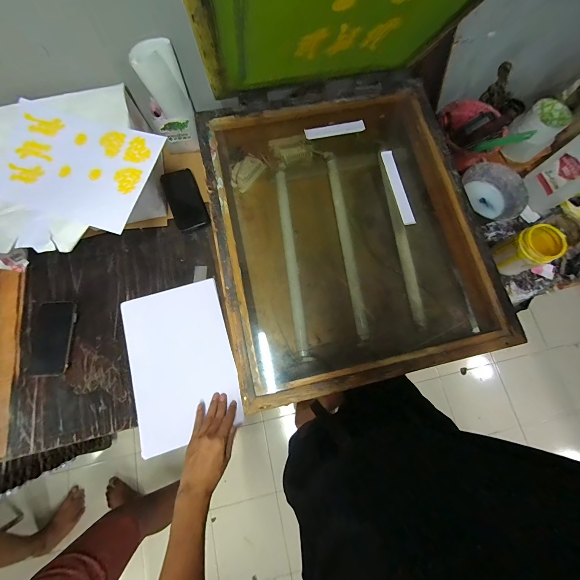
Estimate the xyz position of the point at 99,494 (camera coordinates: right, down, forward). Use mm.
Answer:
(-842, 906, 1166)

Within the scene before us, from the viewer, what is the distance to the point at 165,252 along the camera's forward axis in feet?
2.129

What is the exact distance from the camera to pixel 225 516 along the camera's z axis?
3.780 feet

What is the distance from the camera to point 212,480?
1.445ft

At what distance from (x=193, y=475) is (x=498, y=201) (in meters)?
0.893

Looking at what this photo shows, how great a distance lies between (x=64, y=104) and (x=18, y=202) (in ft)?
0.747

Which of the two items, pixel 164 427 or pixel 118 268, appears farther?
pixel 118 268

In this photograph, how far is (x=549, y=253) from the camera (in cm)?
56.3

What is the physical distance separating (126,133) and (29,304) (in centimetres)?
44.2

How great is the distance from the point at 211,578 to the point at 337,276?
133.1 centimetres

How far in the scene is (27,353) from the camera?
0.572 m

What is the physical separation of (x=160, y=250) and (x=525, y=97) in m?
1.322

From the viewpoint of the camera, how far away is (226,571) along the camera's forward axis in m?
1.082

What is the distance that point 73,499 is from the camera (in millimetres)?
1131

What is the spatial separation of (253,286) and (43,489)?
1.477 m

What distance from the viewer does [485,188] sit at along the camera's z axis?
66.5 centimetres

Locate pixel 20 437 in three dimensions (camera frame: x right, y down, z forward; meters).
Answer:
(-0.540, 0.296, 0.529)

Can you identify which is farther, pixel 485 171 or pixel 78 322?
pixel 485 171

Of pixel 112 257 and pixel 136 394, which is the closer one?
pixel 136 394

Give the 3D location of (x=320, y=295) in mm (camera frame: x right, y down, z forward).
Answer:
(70, 14, 607)

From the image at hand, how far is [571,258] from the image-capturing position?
615 millimetres
